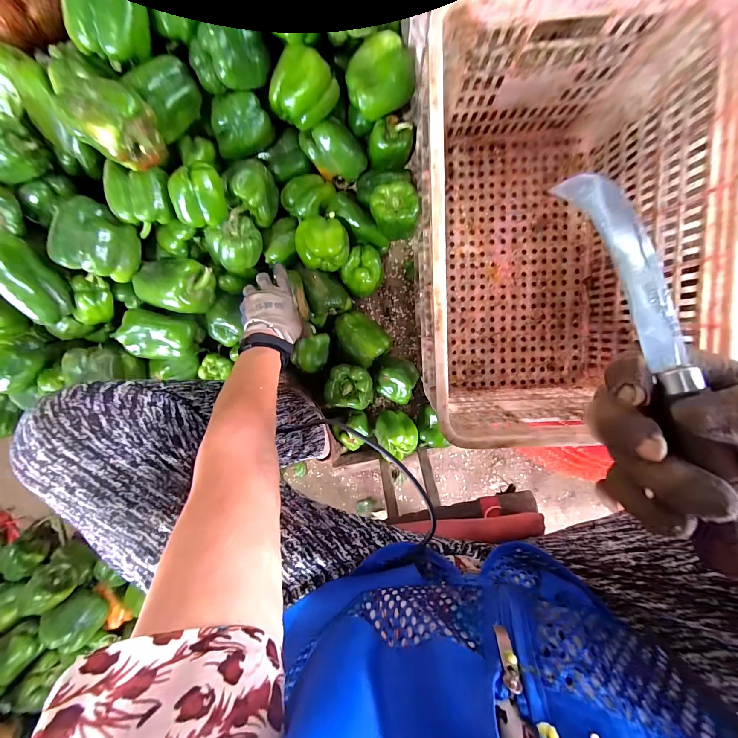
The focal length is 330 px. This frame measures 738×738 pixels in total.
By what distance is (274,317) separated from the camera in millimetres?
483

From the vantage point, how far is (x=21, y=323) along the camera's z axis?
59.7 centimetres

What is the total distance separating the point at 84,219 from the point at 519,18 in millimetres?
644

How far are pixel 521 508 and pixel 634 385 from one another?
0.311 m

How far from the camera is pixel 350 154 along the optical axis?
0.565 meters

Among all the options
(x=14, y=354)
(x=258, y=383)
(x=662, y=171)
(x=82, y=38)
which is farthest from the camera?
(x=14, y=354)

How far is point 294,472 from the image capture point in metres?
0.719

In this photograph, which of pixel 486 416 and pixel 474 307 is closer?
pixel 486 416

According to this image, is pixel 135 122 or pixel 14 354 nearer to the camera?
pixel 135 122

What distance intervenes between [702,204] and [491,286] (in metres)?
0.301

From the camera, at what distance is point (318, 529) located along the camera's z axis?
0.309 metres

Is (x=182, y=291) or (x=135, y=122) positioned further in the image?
(x=182, y=291)

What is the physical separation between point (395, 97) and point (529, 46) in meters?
0.192

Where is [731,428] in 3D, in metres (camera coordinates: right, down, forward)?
(0.146, 0.024, 0.133)

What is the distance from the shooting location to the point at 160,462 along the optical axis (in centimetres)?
29.5

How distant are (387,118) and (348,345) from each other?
397 millimetres

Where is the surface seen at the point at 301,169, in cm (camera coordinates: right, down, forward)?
(-12.4, -36.5, 60.2)

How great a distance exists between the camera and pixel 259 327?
46.1cm

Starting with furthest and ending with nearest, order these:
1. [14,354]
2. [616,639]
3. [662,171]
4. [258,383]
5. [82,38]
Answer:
[14,354]
[662,171]
[82,38]
[258,383]
[616,639]

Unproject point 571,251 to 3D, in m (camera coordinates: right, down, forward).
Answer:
(0.392, -0.229, 0.637)

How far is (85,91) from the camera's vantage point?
0.409 metres

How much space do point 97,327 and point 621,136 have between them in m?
0.968

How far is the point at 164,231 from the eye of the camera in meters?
0.549
